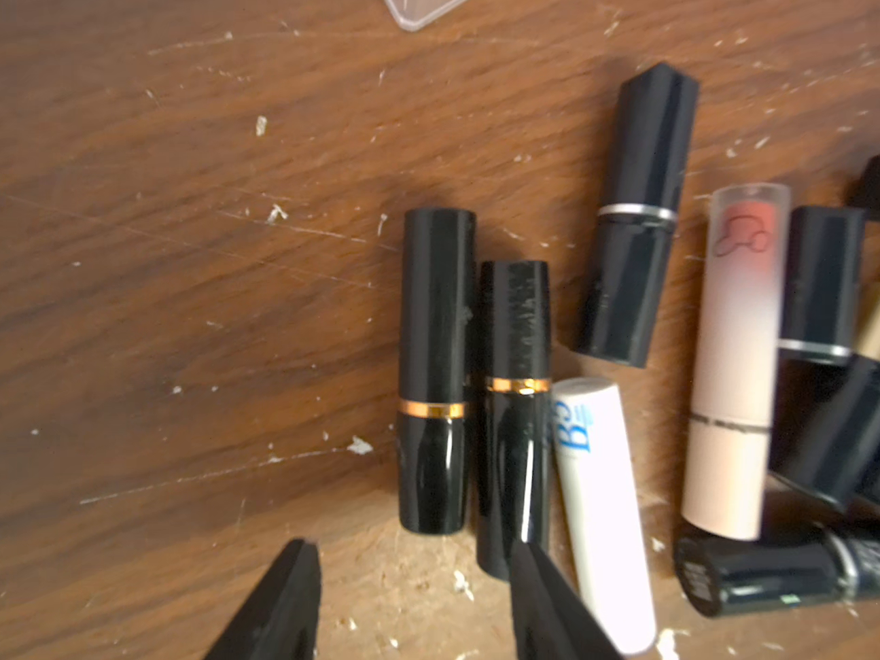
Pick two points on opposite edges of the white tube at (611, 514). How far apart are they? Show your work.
Real size ≈ 1.9 cm
Edge pixels: (566, 522), (638, 510)
Size in pixels = sqrt((638 - 566)^2 + (522 - 510)^2) = 73 px
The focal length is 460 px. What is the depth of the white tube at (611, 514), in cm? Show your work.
Distance from the camera = focal length * real size / size in pixels = 460 * 1.9 / 73 = 12.0 cm
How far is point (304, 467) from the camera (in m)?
0.134
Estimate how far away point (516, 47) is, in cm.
13.9
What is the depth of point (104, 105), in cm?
13.0
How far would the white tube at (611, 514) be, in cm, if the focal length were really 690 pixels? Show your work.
Distance from the camera = focal length * real size / size in pixels = 690 * 1.9 / 73 = 18.0 cm
